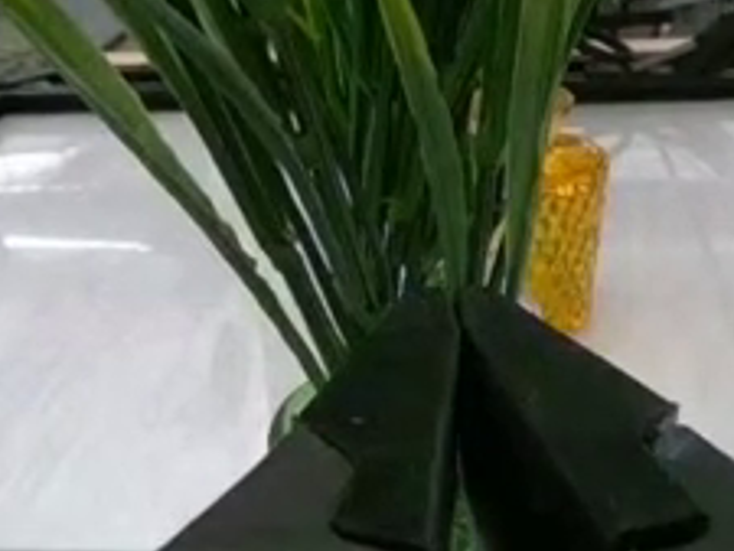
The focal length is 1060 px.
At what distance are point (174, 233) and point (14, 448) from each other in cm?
19.3

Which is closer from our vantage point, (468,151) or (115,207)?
(468,151)

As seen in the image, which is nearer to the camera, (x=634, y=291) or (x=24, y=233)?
(x=634, y=291)

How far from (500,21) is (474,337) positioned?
0.119 ft

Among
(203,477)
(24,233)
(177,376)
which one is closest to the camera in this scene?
(203,477)

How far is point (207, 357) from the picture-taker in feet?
1.532

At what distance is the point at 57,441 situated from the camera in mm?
416

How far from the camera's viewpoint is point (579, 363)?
0.087 m

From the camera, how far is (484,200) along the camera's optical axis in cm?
12.3

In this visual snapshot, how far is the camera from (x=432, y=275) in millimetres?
128

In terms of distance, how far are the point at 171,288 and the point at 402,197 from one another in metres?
0.416

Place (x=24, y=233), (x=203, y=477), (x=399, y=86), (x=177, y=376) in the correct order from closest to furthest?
(x=399, y=86), (x=203, y=477), (x=177, y=376), (x=24, y=233)

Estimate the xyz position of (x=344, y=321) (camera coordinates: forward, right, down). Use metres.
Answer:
(0.132, -0.003, 0.005)

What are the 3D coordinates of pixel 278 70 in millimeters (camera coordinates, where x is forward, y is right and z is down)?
(114, -10, -23)

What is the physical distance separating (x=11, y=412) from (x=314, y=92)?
1.181ft

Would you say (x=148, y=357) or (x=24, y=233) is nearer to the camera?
(x=148, y=357)

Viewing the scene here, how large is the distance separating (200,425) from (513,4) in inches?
13.21

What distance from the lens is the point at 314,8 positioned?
0.109 m

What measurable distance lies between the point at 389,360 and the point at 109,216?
0.544 meters

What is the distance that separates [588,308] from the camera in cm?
47.2

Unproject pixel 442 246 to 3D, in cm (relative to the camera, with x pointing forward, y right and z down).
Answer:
(12.3, 0.9, -0.4)

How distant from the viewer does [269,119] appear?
0.366ft

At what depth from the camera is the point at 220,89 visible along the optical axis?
110 mm
